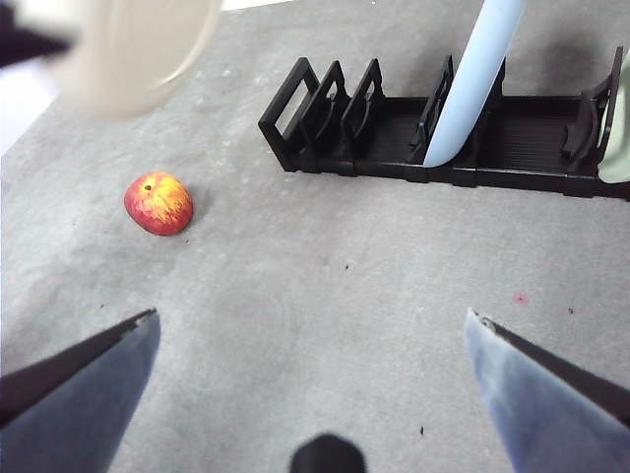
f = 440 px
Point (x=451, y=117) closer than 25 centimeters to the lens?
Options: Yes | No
No
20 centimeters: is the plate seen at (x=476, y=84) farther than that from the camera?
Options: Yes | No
Yes
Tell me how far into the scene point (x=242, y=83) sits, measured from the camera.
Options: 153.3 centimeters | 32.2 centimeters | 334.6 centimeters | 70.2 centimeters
70.2 centimeters
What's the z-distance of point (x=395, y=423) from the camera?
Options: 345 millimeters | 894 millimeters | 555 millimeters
345 millimeters
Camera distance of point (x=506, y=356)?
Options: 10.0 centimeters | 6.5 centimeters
10.0 centimeters
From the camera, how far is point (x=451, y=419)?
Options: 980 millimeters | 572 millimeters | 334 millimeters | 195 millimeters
334 millimeters
